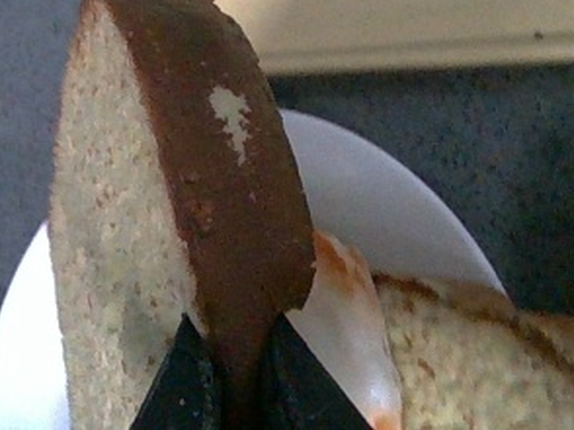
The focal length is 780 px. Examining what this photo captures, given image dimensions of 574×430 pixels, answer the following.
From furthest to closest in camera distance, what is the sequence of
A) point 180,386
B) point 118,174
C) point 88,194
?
point 88,194 > point 118,174 > point 180,386

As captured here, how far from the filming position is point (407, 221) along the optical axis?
0.666 ft

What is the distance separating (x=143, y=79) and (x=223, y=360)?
39 millimetres

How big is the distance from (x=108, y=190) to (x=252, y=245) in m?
0.041

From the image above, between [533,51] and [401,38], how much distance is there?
0.129 feet

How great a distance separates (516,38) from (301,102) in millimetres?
70

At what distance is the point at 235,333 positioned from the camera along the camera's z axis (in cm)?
9.1

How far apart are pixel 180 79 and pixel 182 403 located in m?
0.044

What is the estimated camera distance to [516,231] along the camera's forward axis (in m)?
0.212

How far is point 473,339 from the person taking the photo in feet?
0.549

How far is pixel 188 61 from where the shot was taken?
4.19 inches

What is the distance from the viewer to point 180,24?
112 mm

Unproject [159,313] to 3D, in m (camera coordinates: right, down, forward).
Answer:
(-0.017, 0.013, 0.103)

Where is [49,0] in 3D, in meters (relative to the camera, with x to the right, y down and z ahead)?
(-0.113, -0.102, 0.356)

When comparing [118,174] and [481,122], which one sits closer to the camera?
[118,174]

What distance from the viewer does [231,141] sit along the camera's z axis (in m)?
0.101

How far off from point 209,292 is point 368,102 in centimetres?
16.3

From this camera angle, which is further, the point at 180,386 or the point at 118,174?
the point at 118,174

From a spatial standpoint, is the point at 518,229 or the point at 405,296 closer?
the point at 405,296

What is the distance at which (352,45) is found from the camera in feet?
0.808

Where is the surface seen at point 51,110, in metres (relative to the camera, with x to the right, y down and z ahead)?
(-0.106, -0.047, 0.340)

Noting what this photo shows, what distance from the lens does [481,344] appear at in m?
0.166

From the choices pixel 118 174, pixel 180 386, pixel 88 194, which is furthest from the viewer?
pixel 88 194
